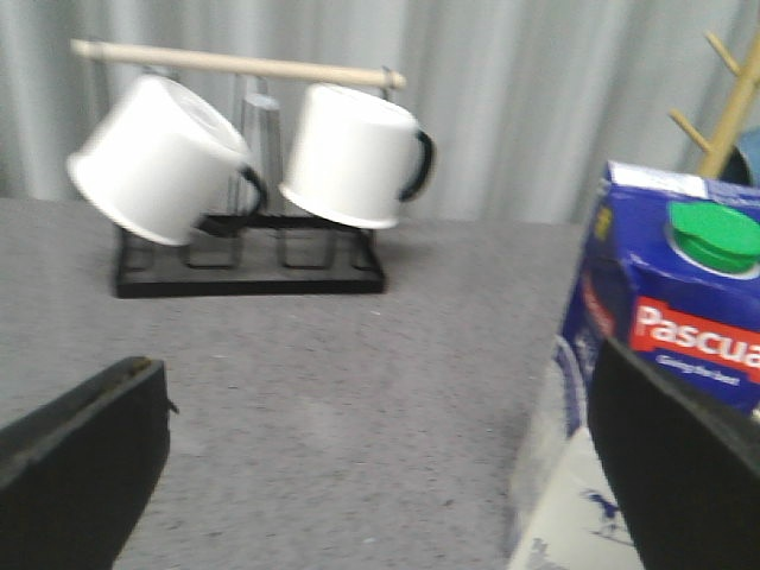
[request] To bring the cup into the middle of the view after focusing on the green cap at 714,232, should I tell the operator to pan left or right?
[reply] Left.
[request] Annotating this image, I draw a line starting at the green cap at 714,232 and ending at the gripper. Does it head left or right?
[reply] Left.
